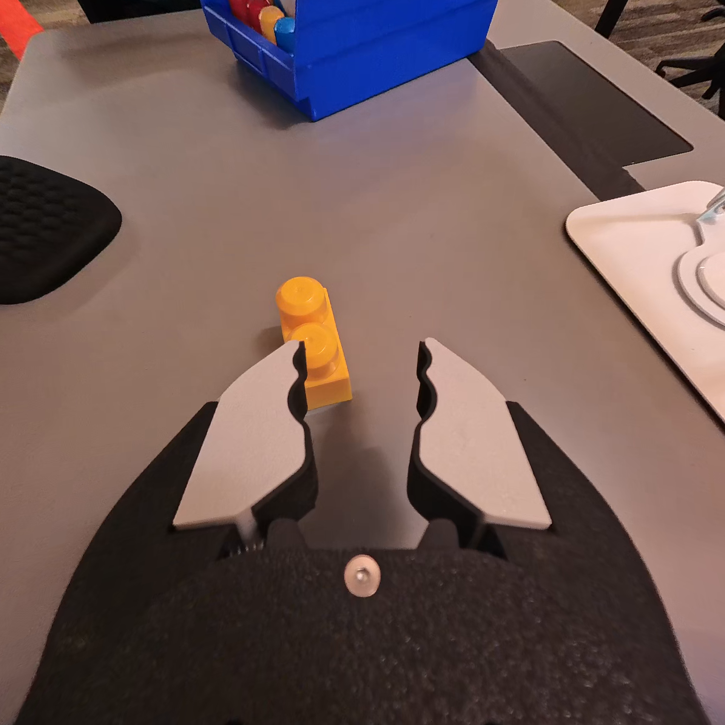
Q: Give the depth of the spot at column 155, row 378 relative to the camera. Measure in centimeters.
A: 20.7
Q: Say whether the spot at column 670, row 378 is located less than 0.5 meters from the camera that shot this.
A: Yes.
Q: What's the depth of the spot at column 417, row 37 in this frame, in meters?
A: 0.330
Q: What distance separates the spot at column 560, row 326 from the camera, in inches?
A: 8.7
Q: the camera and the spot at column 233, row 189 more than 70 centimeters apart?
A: No.
